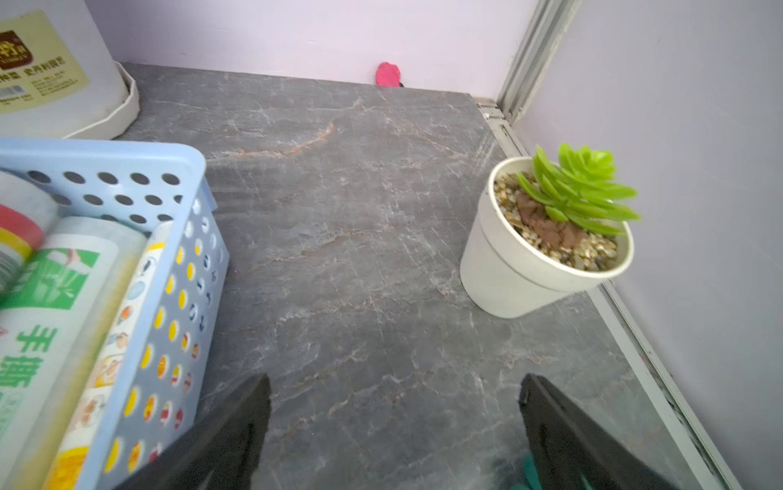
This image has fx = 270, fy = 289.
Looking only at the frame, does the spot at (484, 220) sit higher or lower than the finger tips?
Higher.

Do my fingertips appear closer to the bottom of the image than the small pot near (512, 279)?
Yes.

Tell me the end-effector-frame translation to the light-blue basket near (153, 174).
Left: 5.3 in / up: 2.0 in / forward: 3.5 in.

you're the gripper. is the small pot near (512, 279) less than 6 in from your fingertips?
Yes.

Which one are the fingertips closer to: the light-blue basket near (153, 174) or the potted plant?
potted plant

